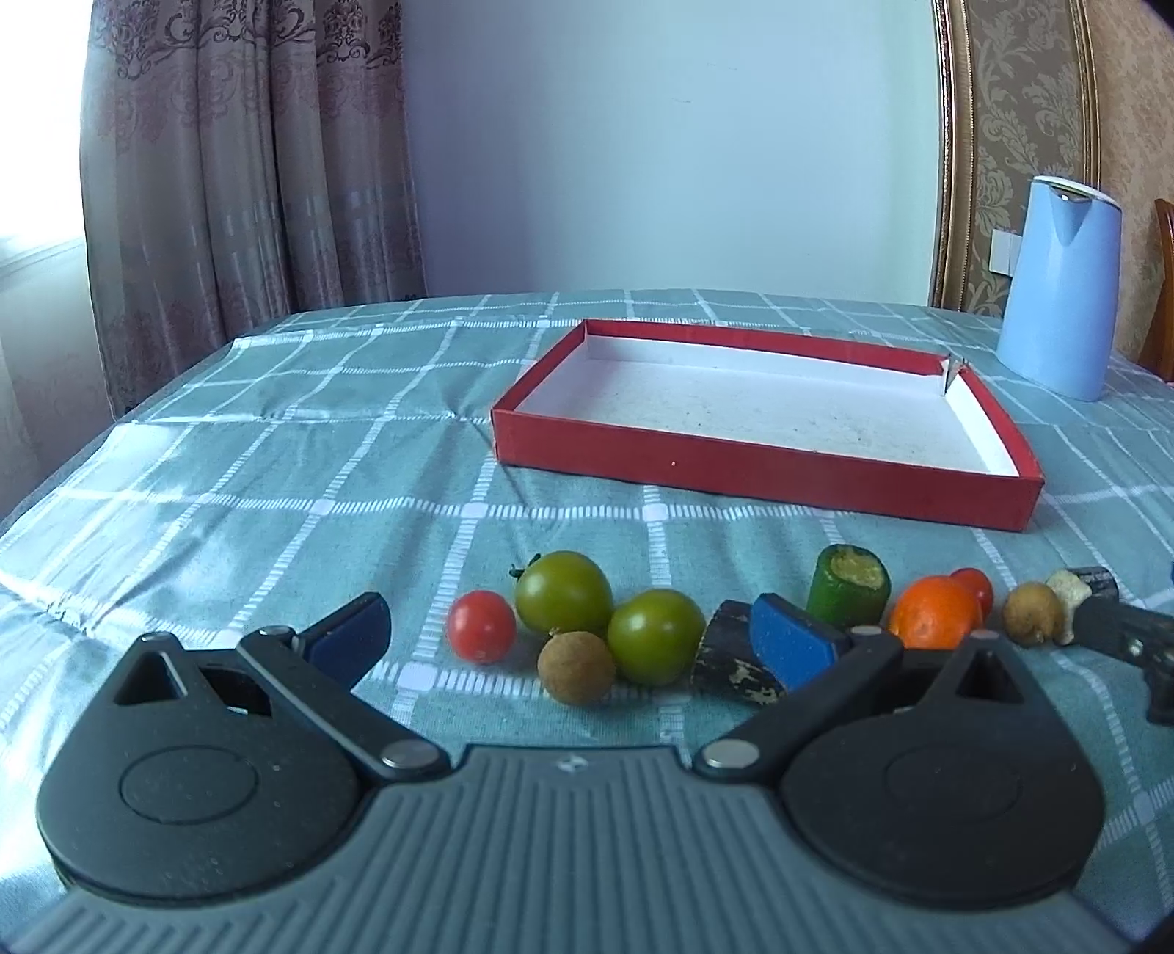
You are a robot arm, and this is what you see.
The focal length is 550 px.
Given the orange @ (934, 623), is the red cherry tomato @ (481, 637) left or right of it in the image? -> left
How must the brown longan @ (577, 668) translate in the camera frame (left/right, up/down, forward/back) to arrive where the orange @ (934, 623) is? Give it in inches. -> 4.7 inches right, 0.5 inches up, 0.7 inches back
Destination is the orange @ (934, 623). Moving the empty red tray @ (763, 470) there: closer to the camera or farther from the camera? -> closer
